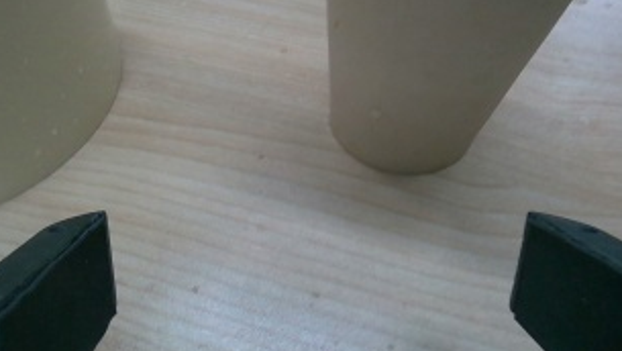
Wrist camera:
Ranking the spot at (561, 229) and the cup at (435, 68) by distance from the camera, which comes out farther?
The cup at (435, 68)
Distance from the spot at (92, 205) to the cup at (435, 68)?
4.6 inches
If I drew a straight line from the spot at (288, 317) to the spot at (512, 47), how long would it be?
3.6 inches
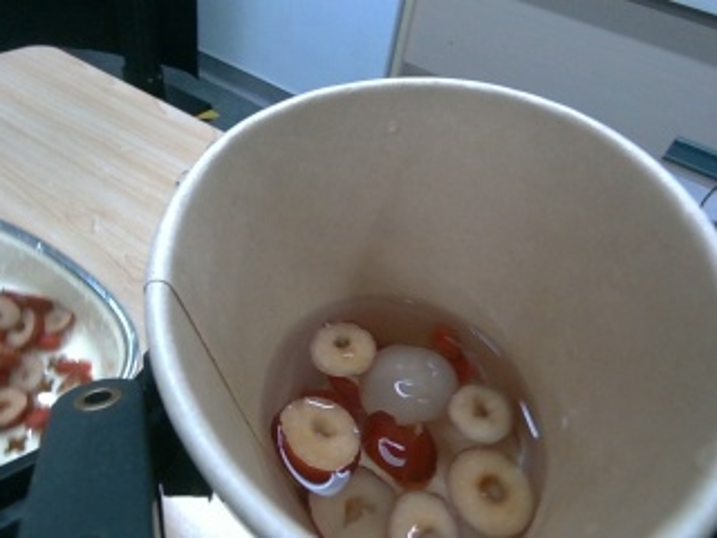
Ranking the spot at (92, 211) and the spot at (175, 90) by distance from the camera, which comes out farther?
The spot at (175, 90)
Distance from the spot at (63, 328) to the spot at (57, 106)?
16.1 inches
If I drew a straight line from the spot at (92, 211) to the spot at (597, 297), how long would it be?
16.1 inches
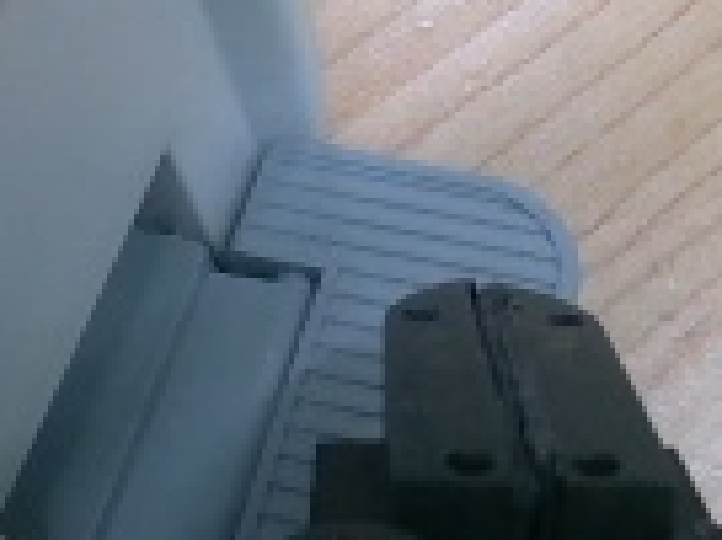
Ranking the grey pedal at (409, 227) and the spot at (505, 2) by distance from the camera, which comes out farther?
The spot at (505, 2)
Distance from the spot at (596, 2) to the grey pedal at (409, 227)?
2.1 inches
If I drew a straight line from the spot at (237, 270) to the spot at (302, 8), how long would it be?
1.1 inches
